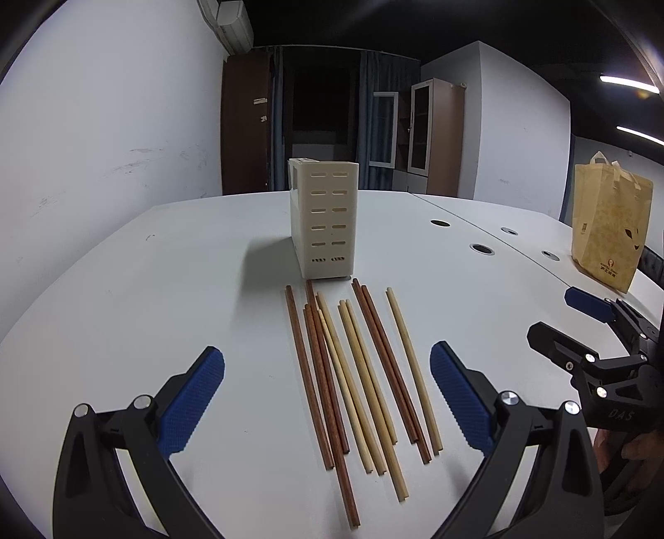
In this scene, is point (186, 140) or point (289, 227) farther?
point (186, 140)

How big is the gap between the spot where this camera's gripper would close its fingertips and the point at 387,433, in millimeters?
99

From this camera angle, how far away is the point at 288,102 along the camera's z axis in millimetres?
2714

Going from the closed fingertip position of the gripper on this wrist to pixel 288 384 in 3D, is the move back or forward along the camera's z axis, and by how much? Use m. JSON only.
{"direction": "forward", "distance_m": 0.077}

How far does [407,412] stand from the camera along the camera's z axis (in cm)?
18.1

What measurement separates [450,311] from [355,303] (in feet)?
0.42

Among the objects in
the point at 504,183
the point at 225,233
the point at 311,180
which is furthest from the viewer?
the point at 504,183

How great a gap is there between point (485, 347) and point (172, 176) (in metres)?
1.54

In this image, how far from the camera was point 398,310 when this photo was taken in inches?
12.05

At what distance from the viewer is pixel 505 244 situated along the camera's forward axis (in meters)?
0.57

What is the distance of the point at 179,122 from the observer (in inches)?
44.34

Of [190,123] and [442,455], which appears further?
[190,123]

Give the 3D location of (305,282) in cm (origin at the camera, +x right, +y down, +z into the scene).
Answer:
(-3.4, 0.4, 36.7)

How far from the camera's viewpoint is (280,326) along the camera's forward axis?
278 mm

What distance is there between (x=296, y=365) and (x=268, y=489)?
0.12 metres

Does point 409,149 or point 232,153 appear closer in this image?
point 232,153

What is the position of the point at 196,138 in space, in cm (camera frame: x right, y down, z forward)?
(-93.6, -100.0, 143.9)

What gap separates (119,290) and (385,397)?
0.43 m

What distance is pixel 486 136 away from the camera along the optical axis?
5.916 feet

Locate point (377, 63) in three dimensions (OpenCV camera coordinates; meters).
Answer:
(0.634, -2.837, 2.429)

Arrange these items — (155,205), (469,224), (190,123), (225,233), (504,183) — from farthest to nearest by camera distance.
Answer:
(504,183), (190,123), (155,205), (469,224), (225,233)

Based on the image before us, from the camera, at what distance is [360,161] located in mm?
3085

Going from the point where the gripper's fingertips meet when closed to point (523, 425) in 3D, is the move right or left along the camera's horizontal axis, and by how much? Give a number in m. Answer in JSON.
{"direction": "right", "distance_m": 0.057}

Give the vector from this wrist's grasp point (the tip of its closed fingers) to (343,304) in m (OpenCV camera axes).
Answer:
(0.018, -0.004, 0.183)

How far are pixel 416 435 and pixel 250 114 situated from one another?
2532 millimetres

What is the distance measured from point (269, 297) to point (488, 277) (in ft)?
1.22

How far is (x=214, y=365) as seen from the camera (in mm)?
100
